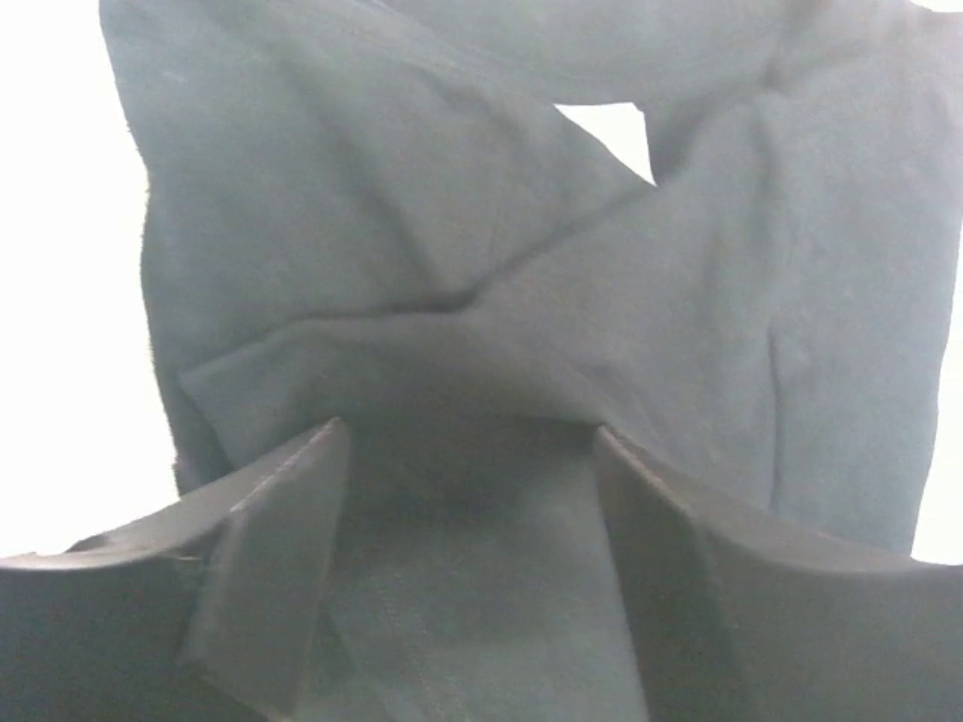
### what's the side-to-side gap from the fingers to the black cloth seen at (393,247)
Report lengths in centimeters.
1.6 to the left

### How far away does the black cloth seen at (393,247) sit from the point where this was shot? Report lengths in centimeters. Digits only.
13.1

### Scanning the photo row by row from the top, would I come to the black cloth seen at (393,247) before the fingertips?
yes

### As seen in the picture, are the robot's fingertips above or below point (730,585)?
above

